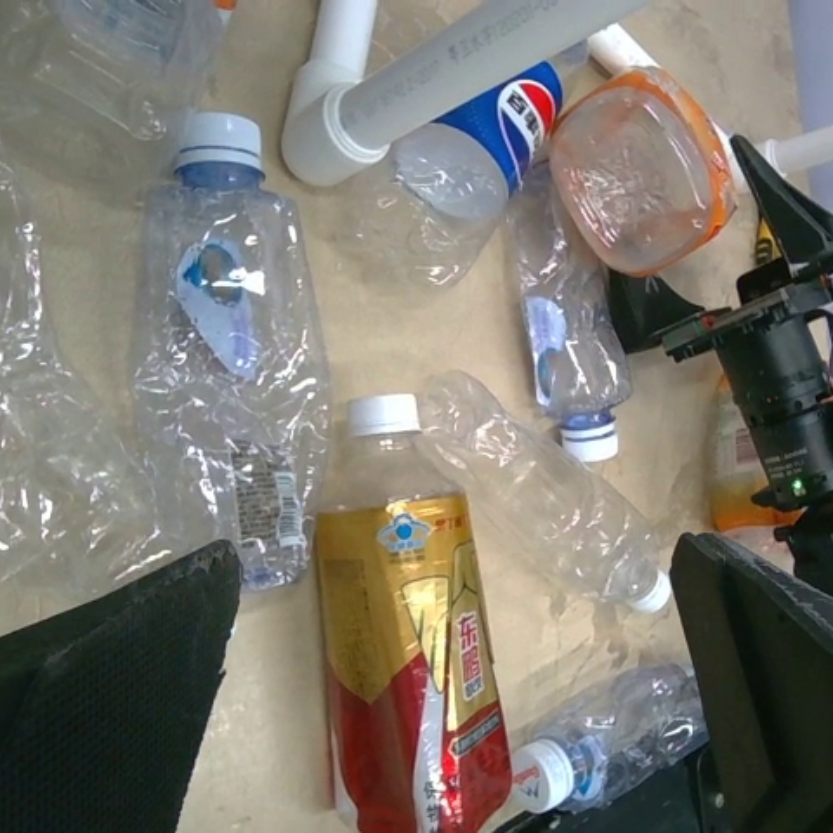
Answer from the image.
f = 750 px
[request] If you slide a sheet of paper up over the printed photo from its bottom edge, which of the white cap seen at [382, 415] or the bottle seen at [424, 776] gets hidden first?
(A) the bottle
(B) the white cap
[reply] (A) the bottle
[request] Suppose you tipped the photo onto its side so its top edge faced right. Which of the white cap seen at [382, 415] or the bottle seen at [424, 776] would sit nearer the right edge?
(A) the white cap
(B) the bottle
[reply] (A) the white cap
